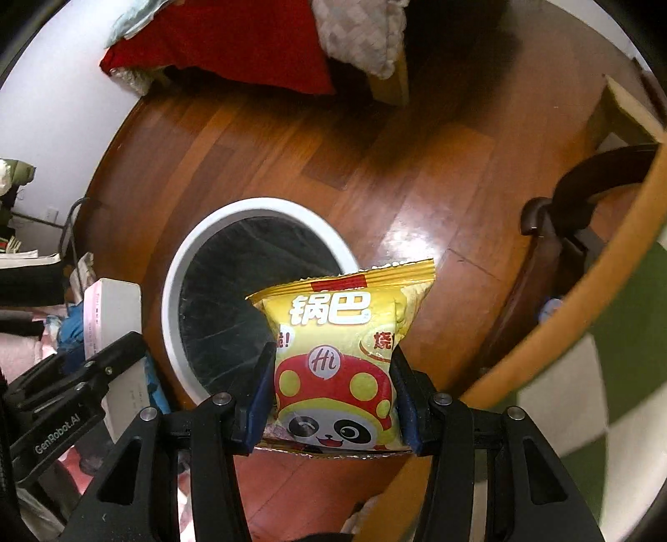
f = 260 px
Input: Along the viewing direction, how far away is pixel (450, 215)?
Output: roughly 44.9 cm
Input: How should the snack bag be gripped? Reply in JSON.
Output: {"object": "snack bag", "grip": "gentle, from both sides", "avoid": "squeezing hard, which could crush the contents or burst the bag"}
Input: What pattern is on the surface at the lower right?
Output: It has a green and white checkered pattern.
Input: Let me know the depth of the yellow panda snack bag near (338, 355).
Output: roughly 9.1 cm
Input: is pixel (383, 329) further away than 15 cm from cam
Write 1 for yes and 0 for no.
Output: 0
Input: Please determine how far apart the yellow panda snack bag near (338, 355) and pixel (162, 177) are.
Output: roughly 96.4 cm
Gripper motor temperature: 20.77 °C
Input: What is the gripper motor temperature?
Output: The gripper motor temperature is 20.77 °C.
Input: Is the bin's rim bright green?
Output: No, the rim is white.
